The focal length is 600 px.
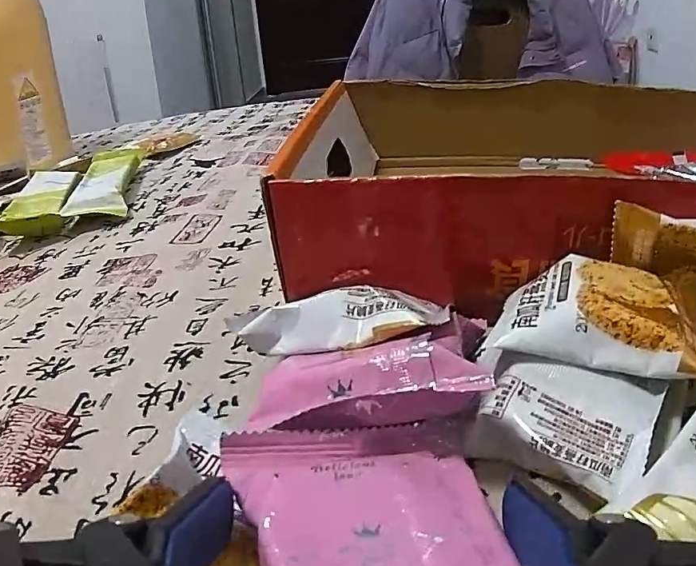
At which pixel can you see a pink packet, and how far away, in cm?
(375, 548), 12.4 cm

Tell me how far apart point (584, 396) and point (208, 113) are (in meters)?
0.661

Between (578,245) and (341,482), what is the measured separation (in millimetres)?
140

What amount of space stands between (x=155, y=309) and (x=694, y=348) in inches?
9.68

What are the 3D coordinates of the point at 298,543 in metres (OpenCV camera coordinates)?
(-0.012, 0.059, 0.127)

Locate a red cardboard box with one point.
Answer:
(582, 249)

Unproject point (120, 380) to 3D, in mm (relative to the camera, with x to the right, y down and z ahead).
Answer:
(-99, 41, 244)

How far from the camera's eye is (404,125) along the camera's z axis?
1.430 ft

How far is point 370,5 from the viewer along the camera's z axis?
436.4 centimetres

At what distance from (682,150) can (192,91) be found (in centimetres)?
310.7

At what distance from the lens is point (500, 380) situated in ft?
0.604

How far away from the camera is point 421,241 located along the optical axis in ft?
0.773

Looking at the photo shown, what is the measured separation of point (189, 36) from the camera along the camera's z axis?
3.093m

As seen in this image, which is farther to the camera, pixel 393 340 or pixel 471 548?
pixel 393 340

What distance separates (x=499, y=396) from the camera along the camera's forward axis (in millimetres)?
179

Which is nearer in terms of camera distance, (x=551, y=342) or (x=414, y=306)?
(x=551, y=342)

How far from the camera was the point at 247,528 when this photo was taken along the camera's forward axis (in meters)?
0.137

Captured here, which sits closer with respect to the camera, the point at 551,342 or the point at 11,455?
the point at 551,342

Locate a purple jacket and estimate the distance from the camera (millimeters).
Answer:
(420,32), 1181 millimeters

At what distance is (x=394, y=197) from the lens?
22.7 cm
